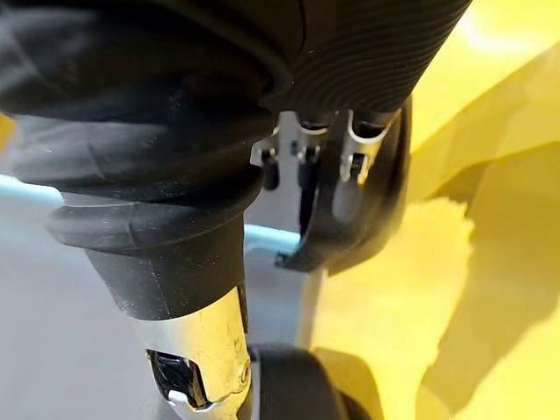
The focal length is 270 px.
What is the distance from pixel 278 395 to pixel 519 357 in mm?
145

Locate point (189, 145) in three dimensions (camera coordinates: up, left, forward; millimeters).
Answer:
(12, 17, 50)

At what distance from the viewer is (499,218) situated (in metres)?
0.171

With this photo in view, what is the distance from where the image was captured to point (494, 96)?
0.597ft

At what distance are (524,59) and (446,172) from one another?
3.19 inches

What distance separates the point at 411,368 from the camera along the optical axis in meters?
0.189

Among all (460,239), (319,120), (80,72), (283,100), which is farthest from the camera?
(460,239)

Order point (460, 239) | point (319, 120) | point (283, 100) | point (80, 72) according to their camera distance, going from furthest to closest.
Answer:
point (460, 239), point (319, 120), point (283, 100), point (80, 72)

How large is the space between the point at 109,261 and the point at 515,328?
214 mm

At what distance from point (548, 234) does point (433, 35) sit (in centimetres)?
15.7

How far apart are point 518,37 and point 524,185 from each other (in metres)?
0.099

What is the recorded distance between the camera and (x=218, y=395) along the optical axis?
0.087 m

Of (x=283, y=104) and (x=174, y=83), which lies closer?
(x=174, y=83)

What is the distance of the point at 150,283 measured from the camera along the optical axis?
0.214 feet

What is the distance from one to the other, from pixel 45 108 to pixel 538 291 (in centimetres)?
22.9

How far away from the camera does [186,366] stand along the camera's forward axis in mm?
79

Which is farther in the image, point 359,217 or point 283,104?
point 359,217

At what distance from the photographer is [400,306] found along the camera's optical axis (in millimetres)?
200

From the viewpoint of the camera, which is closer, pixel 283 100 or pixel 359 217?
pixel 283 100

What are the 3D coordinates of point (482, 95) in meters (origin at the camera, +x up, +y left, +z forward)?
(0.077, -0.137, 0.186)

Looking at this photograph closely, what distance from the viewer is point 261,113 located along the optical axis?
65mm

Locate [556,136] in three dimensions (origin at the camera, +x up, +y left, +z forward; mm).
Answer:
(43, -164, 160)

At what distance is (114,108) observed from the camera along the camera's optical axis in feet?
0.149
